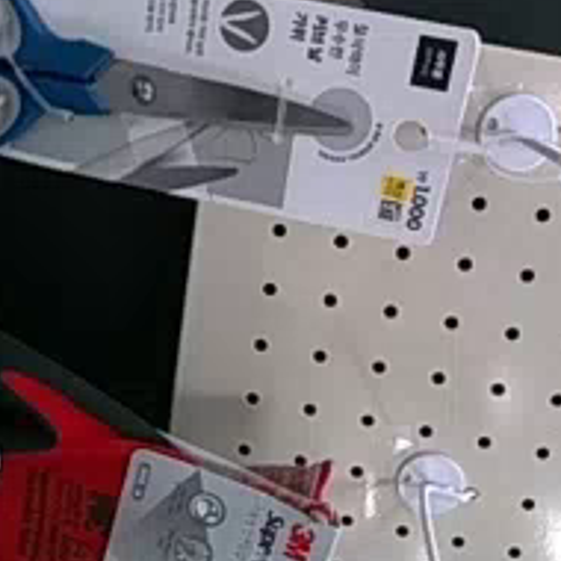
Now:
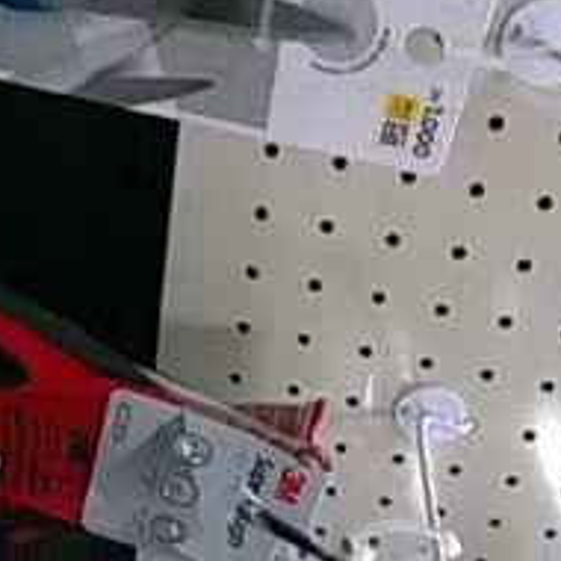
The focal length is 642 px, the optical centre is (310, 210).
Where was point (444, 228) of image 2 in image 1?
[437, 300]
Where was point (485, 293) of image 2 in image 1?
[478, 361]
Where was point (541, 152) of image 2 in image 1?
[522, 229]
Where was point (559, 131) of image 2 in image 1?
[536, 209]
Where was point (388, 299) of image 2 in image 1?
[387, 368]
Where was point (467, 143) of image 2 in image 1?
[454, 220]
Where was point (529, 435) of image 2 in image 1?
[528, 503]
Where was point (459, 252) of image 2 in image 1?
[451, 322]
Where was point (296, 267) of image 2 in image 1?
[302, 339]
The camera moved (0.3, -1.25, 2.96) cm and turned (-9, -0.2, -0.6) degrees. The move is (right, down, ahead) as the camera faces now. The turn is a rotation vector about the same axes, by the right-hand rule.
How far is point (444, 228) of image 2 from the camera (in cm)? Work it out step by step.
Match in image 1: (437, 300)
Lens distortion: small
With the camera's turn undone = (437, 300) rotated by (9, 0.2, 0.6) degrees = (438, 200)
Disparity in y = 200 − 228 = -28 px
Pixels from centre = 200 − 210 = -10 px
Depth = (focal length × move down − pixels from centre × move ahead) ÷ disparity = (642 × (-1.25) − (-10) × 2.96) ÷ (-28) = (-802.5 − (-29.6)) ÷ (-28) = -772.9 ÷ (-28) = 27.6 cm
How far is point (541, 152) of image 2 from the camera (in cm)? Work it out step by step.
Match in image 1: (522, 229)
Lens distortion: small
With the camera's turn undone = (522, 229) rotated by (9, 0.2, 0.6) degrees = (526, 130)
Disparity in y = 130 − 152 = -22 px
Pixels from centre = 130 − 210 = -80 px
Depth = (focal length × move down − pixels from centre × move ahead) ÷ disparity = (642 × (-1.25) − (-80) × 2.96) ÷ (-22) = (-802.5 − (-236.8)) ÷ (-22) = -565.7 ÷ (-22) = 25.7 cm
